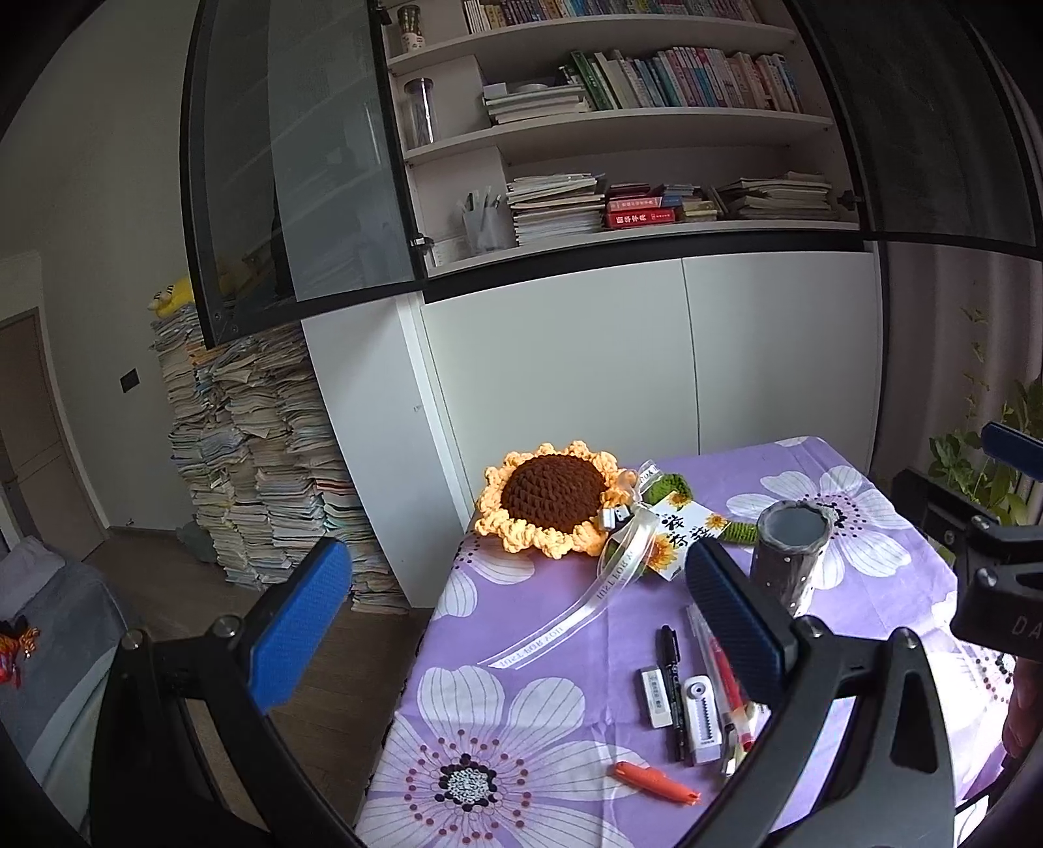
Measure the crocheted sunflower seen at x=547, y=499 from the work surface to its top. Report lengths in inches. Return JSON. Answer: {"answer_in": 3.4}
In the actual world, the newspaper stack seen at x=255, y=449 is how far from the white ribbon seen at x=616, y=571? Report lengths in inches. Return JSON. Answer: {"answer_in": 42.3}
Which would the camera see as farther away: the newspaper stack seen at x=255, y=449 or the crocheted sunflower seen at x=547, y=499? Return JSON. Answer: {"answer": "newspaper stack"}
